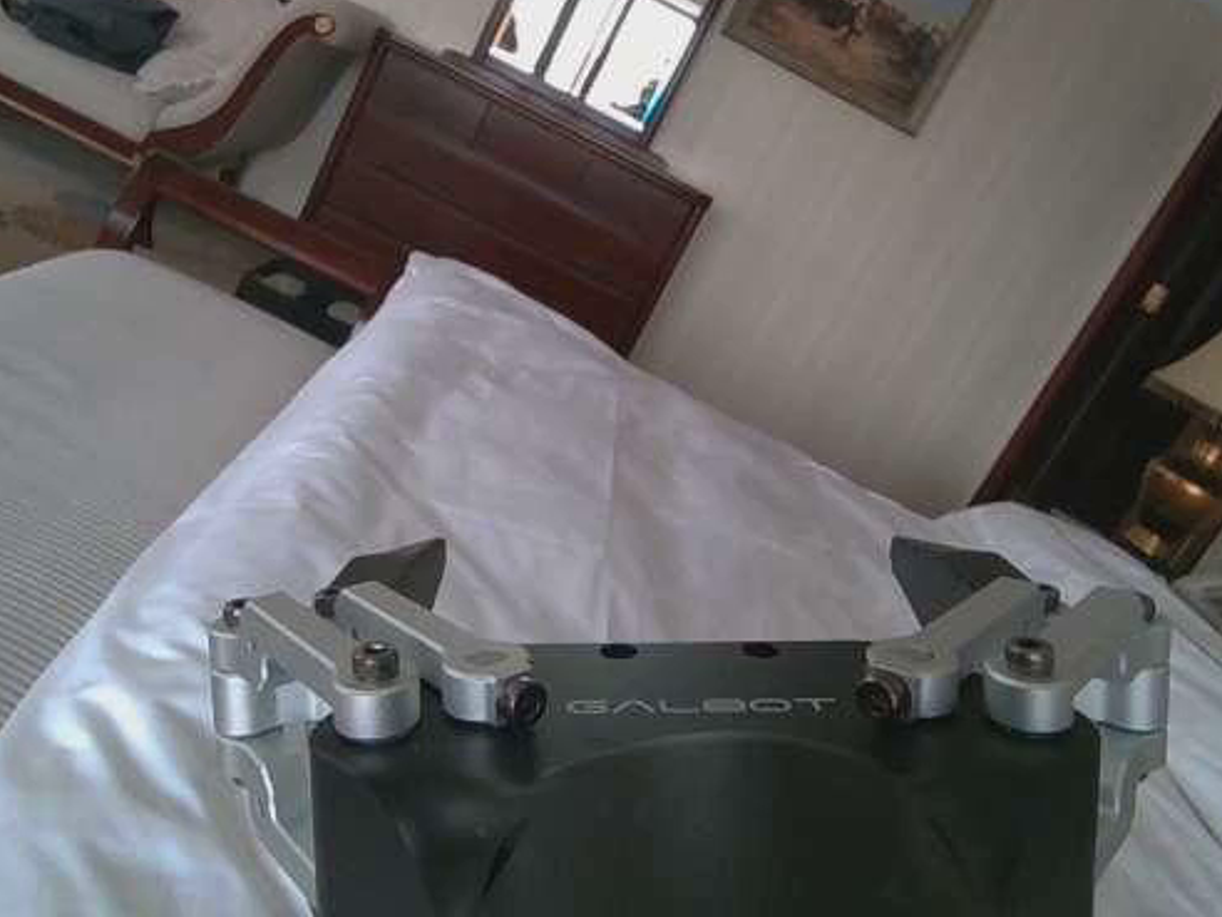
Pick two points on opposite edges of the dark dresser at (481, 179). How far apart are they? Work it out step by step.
Actual size ≈ 113.9 cm
Endpoints: (342, 121), (677, 261)
Size in pixels = √((677 − 342)² + (261 − 121)²) = 363 px
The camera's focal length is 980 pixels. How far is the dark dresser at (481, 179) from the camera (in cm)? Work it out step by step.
Depth = focal length × actual size ÷ size in pixels = 980 × 113.9 ÷ 363 = 307.5 cm
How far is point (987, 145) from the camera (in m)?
3.583
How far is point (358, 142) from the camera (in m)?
3.053
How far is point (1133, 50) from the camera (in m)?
3.510
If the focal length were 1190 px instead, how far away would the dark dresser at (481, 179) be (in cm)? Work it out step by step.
Depth = focal length × actual size ÷ size in pixels = 1190 × 113.9 ÷ 363 = 373.4 cm
